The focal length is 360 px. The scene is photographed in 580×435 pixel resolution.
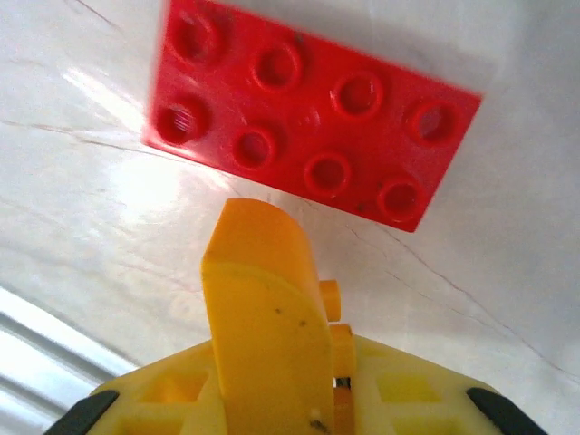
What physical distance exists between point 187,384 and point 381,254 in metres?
0.062

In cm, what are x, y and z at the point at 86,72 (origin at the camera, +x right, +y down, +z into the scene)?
(-5.1, -3.7, 9.0)

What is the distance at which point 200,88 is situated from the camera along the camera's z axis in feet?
0.239

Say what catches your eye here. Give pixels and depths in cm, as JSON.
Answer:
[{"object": "red oblong brick", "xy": [313, 127], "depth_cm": 7.4}]

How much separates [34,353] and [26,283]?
30 mm

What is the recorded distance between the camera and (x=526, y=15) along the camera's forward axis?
3.08 inches

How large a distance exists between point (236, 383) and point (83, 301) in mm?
78

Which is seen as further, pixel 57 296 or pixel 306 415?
pixel 57 296

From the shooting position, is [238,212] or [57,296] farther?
[57,296]

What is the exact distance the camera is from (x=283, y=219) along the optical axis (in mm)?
76

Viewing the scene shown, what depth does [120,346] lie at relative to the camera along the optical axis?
0.407ft

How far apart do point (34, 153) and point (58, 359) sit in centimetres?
7.7

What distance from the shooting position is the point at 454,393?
62 mm

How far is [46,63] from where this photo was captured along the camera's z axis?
90 millimetres

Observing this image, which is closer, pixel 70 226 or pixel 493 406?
pixel 493 406

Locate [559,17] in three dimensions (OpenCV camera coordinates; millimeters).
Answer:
(60, -44, 78)

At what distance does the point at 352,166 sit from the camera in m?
0.076

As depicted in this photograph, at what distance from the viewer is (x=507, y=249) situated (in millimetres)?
100
